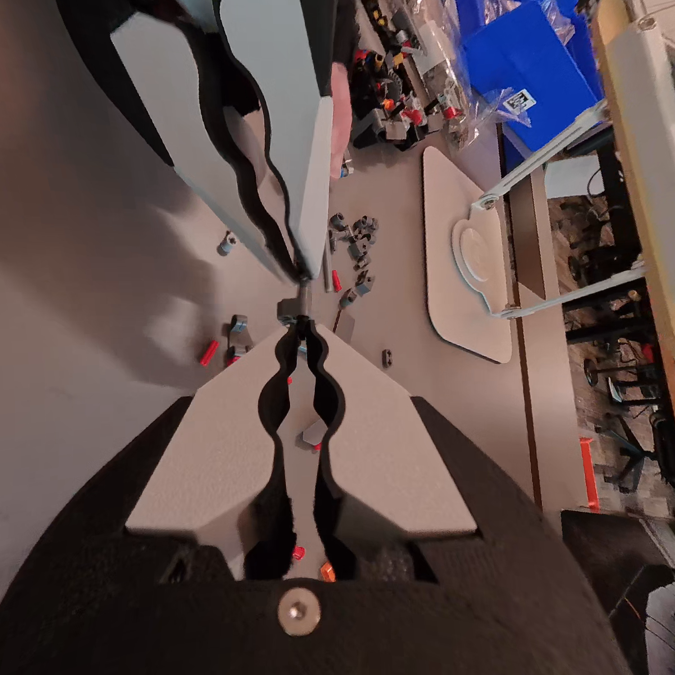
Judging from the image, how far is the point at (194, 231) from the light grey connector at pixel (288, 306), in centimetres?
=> 9.7 cm
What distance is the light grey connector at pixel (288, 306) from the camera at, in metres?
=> 0.153 m
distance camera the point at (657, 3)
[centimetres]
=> 31.9 cm
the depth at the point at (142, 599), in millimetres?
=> 46 mm
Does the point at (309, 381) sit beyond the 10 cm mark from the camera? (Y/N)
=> Y
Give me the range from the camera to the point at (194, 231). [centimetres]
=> 20.8 cm
